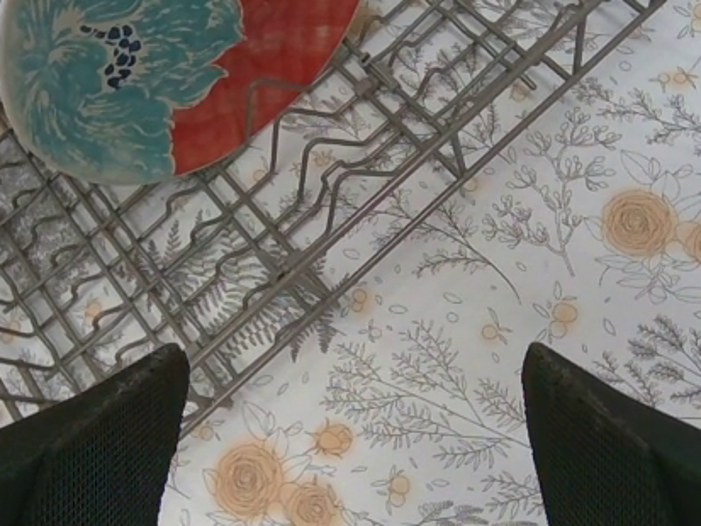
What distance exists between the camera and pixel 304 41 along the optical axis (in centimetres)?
41.3

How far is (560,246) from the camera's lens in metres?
0.376

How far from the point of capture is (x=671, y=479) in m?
0.076

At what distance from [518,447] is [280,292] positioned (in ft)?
0.534

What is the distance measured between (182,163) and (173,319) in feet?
0.315

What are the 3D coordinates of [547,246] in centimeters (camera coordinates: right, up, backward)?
(11.2, 0.9, -37.8)

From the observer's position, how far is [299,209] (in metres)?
0.419

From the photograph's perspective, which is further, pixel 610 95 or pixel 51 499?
pixel 610 95

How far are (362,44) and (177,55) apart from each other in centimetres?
13.2

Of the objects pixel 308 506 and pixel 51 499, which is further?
pixel 308 506

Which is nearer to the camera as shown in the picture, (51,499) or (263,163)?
(51,499)

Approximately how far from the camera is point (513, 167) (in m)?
0.396

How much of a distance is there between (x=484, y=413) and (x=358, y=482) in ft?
0.260

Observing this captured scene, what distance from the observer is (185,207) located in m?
0.439

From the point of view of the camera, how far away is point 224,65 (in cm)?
39.3

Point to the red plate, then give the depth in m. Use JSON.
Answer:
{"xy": [180, 11], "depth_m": 0.339}

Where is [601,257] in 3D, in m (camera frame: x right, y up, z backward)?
(0.140, 0.003, -0.369)

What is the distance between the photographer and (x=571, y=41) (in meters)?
0.408
